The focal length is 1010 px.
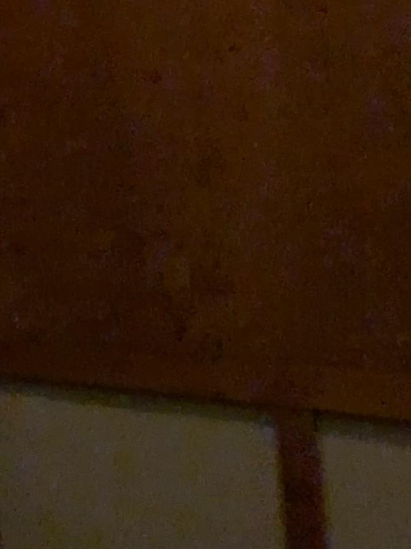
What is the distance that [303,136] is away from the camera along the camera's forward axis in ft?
7.04

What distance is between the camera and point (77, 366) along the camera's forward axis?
2.76m

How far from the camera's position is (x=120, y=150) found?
8.27 feet

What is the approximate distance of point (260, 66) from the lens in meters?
2.19

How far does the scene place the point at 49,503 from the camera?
2.97m

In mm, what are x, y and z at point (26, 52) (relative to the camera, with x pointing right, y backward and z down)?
(-479, -2694, -594)

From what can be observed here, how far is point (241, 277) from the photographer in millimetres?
2318

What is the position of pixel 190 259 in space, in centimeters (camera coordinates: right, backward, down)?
(-4, -242, -4)

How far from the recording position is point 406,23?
195 centimetres

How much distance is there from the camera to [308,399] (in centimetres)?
225

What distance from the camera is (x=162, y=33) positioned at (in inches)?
93.3
